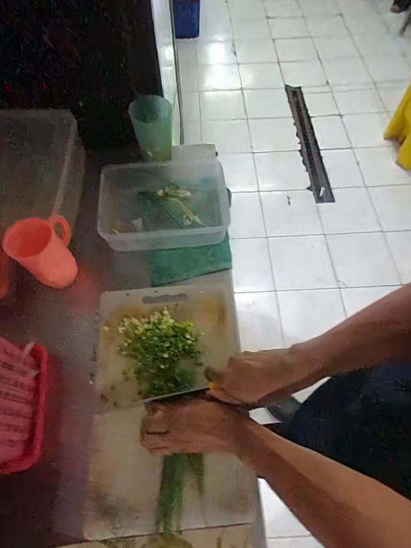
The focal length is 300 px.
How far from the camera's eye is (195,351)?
1.627 ft

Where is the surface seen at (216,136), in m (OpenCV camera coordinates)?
(0.065, -0.789, 1.748)

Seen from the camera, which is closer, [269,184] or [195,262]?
[195,262]

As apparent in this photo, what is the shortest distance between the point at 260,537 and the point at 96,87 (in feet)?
2.40

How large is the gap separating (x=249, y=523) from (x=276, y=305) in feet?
3.54

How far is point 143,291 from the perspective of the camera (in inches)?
21.67

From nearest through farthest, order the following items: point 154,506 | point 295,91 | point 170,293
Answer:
1. point 154,506
2. point 170,293
3. point 295,91

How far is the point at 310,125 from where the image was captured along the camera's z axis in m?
1.90

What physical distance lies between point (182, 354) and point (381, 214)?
5.164 ft

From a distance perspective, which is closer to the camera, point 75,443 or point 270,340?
point 75,443

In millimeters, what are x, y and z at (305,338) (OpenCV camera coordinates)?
(467, 298, 1412)

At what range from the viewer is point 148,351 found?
492 millimetres

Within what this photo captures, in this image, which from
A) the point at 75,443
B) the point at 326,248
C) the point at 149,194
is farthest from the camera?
the point at 326,248

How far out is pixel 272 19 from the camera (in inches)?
89.20

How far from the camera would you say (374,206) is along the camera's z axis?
165.2cm

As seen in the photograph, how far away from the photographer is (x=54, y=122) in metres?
0.53

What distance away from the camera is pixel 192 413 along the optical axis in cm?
40.8

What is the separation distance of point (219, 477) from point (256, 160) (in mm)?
1757

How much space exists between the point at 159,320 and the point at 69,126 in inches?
14.78

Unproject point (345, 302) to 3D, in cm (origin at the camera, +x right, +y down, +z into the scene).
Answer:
(63.8, 12.9, 138.4)

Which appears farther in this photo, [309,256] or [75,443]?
[309,256]

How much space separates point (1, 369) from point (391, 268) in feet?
6.15

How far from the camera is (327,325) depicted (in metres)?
1.40
